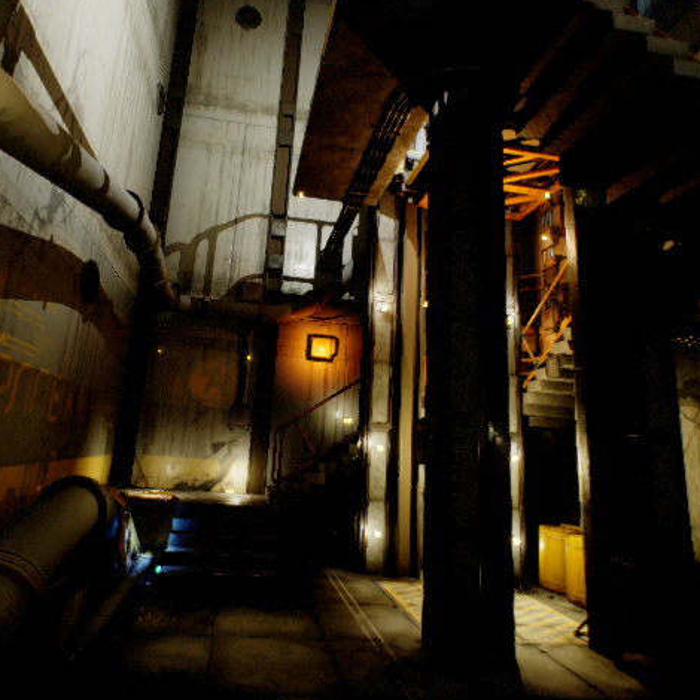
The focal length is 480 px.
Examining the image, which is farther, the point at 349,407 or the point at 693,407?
the point at 349,407

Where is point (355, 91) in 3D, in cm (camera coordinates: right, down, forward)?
(4, -422, 769)

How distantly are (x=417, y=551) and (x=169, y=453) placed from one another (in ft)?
21.4

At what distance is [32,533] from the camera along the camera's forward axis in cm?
472

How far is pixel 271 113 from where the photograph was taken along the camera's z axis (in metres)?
14.4

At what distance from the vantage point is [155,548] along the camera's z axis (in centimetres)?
925

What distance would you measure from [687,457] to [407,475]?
528 cm

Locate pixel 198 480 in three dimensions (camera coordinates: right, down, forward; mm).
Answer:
(-3967, 3349, 12054)

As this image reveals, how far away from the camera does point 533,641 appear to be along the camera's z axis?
289 inches

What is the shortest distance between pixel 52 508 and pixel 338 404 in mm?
8583

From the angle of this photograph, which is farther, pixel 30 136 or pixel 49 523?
pixel 49 523

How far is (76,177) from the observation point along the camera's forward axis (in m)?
4.63

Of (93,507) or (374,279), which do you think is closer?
(93,507)

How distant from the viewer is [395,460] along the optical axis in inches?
422

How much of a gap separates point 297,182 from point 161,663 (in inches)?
352

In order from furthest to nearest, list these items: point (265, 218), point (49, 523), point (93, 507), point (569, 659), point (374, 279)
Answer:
1. point (265, 218)
2. point (374, 279)
3. point (569, 659)
4. point (93, 507)
5. point (49, 523)

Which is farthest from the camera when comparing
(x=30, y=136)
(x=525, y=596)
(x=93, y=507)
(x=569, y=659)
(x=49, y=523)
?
(x=525, y=596)

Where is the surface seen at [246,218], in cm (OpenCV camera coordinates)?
(-311, -389, 1364)

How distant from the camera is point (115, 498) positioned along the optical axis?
7563mm

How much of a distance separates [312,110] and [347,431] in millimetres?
8156

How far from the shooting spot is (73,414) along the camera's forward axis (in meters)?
8.43

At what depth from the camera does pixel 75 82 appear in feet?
22.9

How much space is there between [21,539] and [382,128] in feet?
26.5
